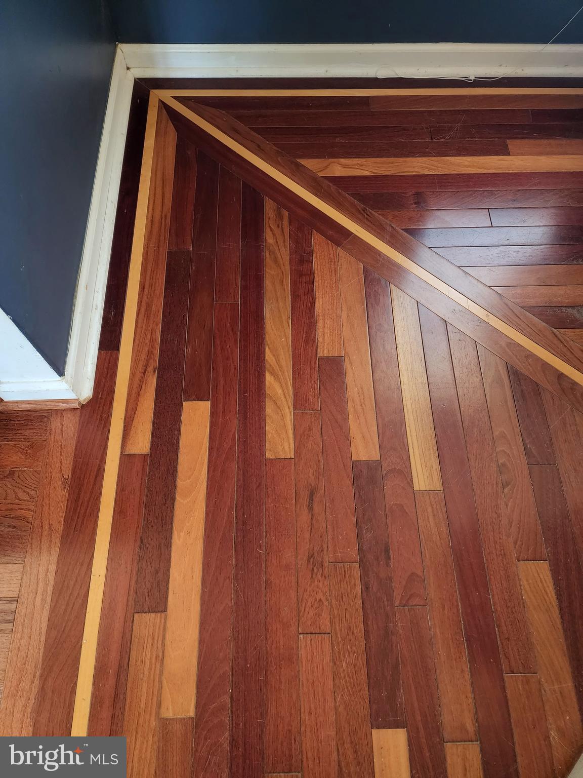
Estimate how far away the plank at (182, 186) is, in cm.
130.6
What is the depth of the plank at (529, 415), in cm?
108.0
